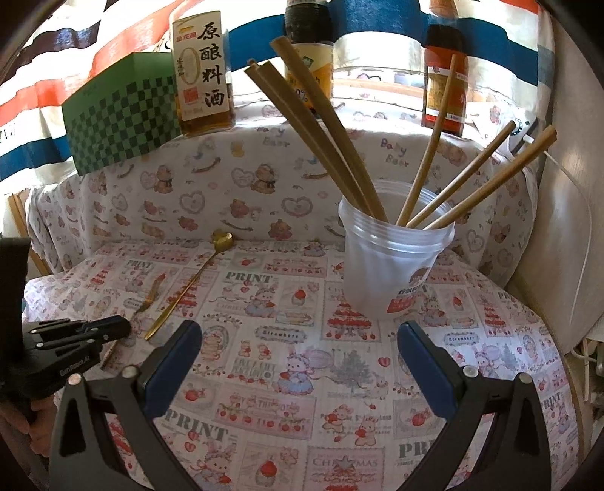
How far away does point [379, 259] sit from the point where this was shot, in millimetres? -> 157 millimetres
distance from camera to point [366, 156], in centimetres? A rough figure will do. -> 22 centimetres
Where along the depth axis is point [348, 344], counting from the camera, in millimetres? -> 183 millimetres
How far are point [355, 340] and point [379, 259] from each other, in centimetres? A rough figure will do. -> 8 centimetres
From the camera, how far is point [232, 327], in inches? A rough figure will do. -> 8 inches
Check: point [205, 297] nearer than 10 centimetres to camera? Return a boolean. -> False
